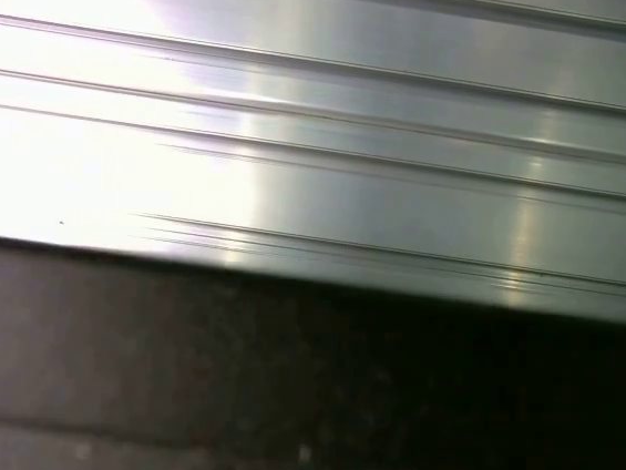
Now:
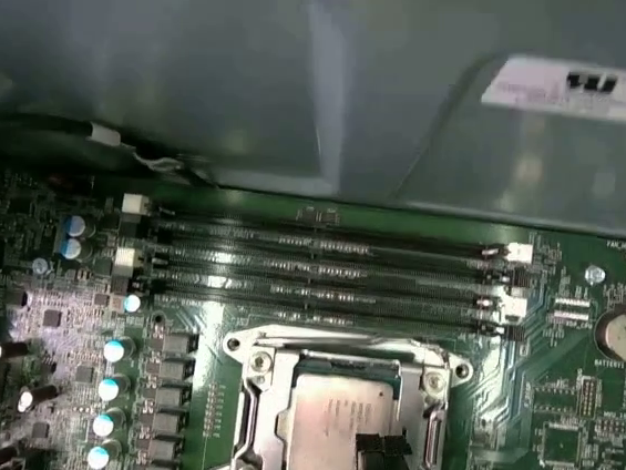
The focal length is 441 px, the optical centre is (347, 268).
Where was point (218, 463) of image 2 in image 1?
out of view
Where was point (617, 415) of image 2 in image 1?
out of view
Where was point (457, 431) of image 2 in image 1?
out of view
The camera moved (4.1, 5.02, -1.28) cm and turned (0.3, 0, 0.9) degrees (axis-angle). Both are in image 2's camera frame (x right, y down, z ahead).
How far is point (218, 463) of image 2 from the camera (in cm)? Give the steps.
In image 1: out of view, so can't triangulate
Depth ≈ 17.7 cm
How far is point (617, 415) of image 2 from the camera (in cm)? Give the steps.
In image 1: out of view, so can't triangulate
Depth ≈ 18.3 cm
